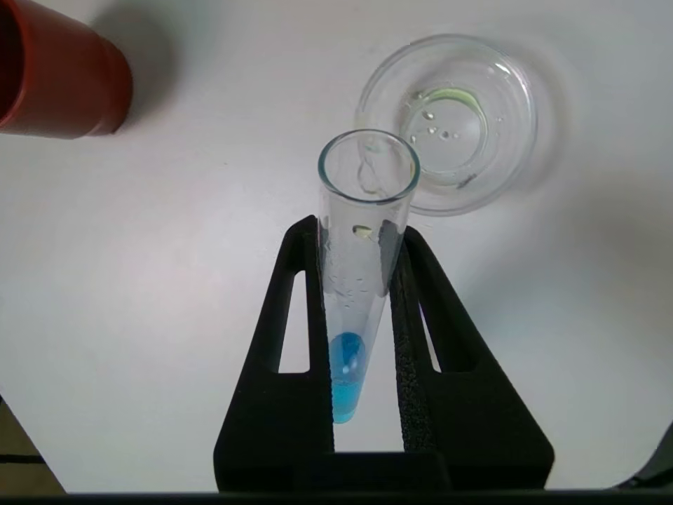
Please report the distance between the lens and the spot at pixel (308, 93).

about 11.3 inches

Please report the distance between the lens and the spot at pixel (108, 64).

about 11.3 inches

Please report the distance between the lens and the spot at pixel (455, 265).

about 10.9 inches

